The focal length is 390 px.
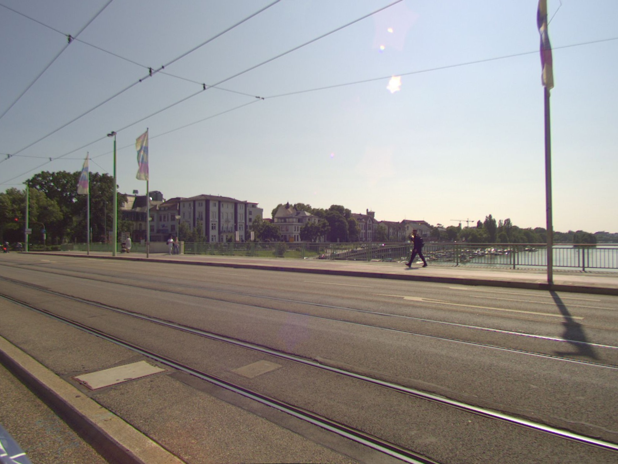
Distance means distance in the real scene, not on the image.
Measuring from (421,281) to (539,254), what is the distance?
239 inches

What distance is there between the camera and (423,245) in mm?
18368

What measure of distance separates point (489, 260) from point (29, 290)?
59.6ft

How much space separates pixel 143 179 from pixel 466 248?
76.2ft

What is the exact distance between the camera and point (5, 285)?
38.7 ft

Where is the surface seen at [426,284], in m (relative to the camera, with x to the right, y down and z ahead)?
(4.20, 1.83, 13.98)

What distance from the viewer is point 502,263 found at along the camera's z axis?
17959mm

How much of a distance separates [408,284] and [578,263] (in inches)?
298

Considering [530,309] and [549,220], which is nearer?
[530,309]

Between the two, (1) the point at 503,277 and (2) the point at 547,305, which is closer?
(2) the point at 547,305

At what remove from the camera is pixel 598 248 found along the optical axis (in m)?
15.8

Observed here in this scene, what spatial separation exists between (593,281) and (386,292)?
700 cm

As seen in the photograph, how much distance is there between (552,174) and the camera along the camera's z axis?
12.7 m

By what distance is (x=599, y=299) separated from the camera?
10521 millimetres

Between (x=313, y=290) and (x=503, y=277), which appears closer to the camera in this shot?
(x=313, y=290)

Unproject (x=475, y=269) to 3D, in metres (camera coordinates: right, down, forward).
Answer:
(7.31, 1.62, 17.37)

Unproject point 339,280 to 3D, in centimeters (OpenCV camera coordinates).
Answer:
(121, 188, 1554)

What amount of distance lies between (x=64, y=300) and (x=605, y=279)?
642 inches

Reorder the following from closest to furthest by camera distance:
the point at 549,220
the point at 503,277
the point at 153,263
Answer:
the point at 549,220 → the point at 503,277 → the point at 153,263

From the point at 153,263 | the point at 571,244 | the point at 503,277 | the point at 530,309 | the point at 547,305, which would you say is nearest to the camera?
the point at 530,309

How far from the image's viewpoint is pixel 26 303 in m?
8.29

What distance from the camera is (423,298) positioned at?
1007 centimetres

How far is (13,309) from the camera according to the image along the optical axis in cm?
756
